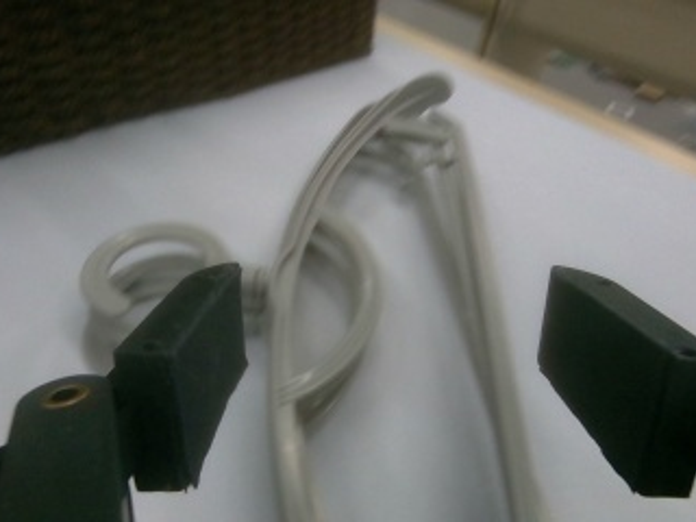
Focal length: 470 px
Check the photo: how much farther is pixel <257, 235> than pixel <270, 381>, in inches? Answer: 3.6 inches
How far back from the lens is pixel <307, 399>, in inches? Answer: 7.6 inches
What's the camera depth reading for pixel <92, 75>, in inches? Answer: 12.6 inches
